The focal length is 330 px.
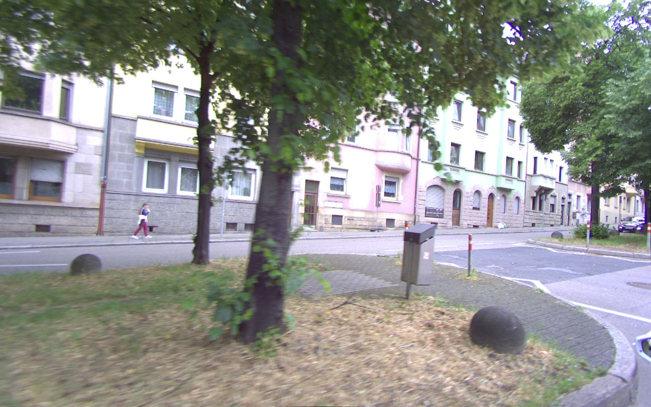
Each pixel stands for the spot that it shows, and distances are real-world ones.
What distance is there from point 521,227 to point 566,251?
59.3 ft

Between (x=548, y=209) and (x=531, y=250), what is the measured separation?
28.8m

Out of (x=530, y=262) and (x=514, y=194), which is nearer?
(x=530, y=262)

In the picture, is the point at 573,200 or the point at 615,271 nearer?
the point at 615,271

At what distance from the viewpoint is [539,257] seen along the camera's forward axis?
980 cm

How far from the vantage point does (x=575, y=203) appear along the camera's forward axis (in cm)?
3931

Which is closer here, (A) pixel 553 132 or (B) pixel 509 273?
(B) pixel 509 273

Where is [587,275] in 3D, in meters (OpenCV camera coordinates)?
(5.73, 1.48, 7.37)

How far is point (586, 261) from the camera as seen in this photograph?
9.55 metres

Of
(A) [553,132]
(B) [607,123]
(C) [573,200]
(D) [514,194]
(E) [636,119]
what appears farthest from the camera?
(C) [573,200]

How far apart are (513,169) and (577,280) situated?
2789 centimetres

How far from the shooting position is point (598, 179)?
50.6 ft

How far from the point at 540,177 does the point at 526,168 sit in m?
1.50

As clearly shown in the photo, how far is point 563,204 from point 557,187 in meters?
2.37

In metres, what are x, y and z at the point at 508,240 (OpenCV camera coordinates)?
(8.01, 1.49, 14.81)

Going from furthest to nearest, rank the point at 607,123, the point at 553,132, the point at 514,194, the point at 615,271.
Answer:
the point at 514,194
the point at 553,132
the point at 607,123
the point at 615,271

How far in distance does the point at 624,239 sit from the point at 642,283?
10332mm

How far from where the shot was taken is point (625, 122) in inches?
571

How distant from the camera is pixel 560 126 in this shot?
57.1 feet

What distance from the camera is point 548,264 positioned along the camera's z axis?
28.4 feet

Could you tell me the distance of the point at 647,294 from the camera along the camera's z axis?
19.5 feet

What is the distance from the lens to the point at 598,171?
47.4ft

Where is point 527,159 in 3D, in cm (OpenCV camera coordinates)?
(1909, -428, 3199)
